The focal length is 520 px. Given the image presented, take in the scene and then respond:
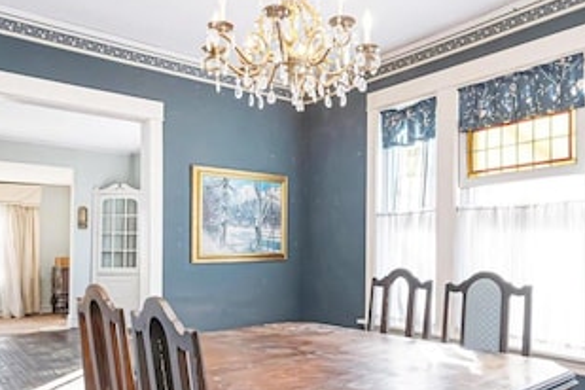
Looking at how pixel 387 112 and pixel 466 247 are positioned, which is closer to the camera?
pixel 466 247

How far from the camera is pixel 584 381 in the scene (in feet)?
8.97

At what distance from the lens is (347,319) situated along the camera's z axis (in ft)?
13.8

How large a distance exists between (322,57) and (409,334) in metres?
1.45

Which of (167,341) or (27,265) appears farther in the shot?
(27,265)

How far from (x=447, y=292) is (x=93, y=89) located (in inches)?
109

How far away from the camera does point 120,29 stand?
382cm

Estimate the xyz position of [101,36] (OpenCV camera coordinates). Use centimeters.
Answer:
(-130, -106, 388)

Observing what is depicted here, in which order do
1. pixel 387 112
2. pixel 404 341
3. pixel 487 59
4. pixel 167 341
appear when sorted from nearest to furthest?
pixel 167 341, pixel 404 341, pixel 487 59, pixel 387 112

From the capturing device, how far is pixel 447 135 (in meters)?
3.64

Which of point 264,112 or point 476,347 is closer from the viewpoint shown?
point 476,347

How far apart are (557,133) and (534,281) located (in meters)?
0.89

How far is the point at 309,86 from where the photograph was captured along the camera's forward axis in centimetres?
223

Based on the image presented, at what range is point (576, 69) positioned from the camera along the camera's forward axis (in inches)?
117

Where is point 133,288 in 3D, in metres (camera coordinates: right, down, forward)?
(-2.16, 1.33, 7.26)

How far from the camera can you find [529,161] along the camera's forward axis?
10.4 ft

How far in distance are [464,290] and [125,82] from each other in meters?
2.82

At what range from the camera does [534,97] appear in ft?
10.4

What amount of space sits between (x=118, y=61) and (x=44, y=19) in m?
0.51

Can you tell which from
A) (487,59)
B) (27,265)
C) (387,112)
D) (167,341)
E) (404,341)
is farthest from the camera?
(27,265)

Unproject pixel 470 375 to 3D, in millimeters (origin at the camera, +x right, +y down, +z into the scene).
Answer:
(608, 617, 1676)

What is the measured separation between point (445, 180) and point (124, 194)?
211 inches

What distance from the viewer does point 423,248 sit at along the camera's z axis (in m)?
3.77
